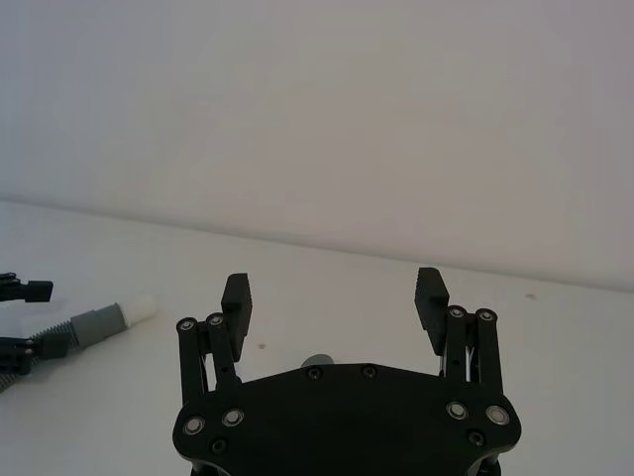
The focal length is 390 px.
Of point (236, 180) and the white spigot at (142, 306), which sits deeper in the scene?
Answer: point (236, 180)
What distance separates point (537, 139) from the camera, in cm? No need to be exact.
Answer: 35
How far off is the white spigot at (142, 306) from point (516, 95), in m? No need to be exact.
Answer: 0.38
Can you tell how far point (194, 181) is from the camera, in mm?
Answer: 481
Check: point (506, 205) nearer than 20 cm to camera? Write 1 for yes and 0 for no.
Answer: 0
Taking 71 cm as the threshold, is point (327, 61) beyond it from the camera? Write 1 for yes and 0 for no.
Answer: 0
